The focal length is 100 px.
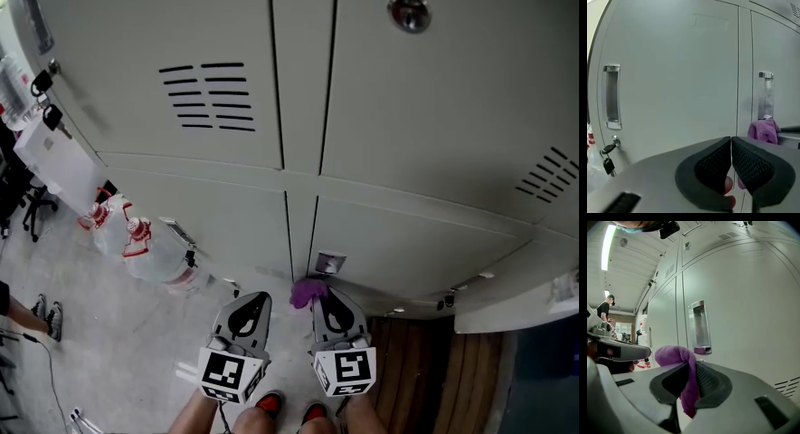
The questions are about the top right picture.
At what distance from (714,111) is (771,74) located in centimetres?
13.6

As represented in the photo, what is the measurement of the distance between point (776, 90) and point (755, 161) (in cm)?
16.4

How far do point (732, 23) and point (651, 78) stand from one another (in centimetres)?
16.6

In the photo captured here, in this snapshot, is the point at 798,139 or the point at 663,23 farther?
the point at 663,23

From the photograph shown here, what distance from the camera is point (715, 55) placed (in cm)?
13.9

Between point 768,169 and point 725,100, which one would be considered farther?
point 725,100

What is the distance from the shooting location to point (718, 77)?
14.6 centimetres

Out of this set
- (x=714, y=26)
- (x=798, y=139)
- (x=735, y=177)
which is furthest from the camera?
(x=735, y=177)

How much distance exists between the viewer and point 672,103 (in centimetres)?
15.3

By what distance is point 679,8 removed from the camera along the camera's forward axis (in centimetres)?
12.6

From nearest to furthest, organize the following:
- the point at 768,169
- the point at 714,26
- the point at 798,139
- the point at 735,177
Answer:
1. the point at 768,169
2. the point at 798,139
3. the point at 714,26
4. the point at 735,177

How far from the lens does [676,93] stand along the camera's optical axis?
15.1 cm

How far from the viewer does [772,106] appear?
0.503 feet

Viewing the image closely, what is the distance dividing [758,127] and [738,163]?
0.188 ft

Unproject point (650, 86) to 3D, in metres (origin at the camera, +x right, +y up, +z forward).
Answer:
(-0.065, 0.027, 0.150)

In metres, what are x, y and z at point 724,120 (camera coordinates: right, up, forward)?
(0.049, -0.025, 0.158)

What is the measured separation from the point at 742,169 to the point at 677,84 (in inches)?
5.35

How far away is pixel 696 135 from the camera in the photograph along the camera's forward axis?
162mm

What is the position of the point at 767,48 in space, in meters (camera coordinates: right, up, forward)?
(0.140, 0.116, 0.132)

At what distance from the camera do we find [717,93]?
0.150 meters

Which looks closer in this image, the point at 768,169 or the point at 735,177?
the point at 768,169

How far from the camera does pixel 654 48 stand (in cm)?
13.9

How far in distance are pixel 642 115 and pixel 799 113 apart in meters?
0.343
